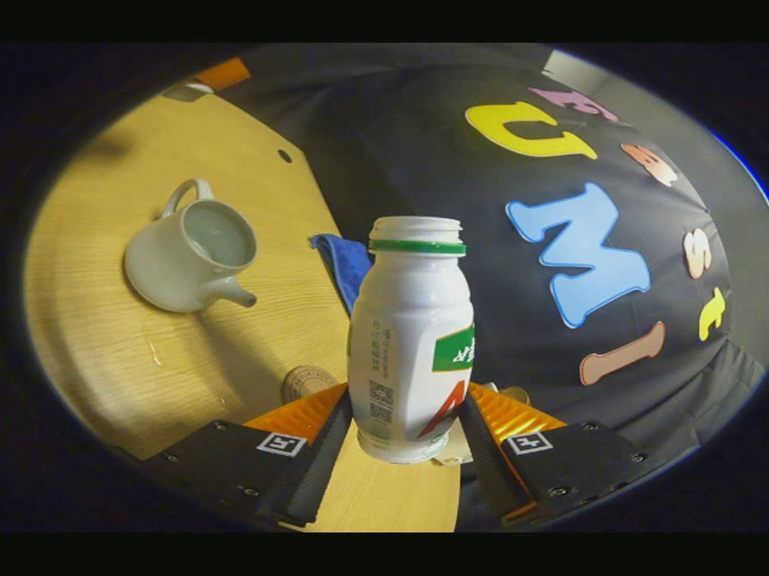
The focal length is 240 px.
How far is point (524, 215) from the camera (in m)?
0.404
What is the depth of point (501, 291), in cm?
45.2
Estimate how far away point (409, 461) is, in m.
0.116
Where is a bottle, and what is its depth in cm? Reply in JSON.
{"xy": [410, 345], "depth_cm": 9.2}
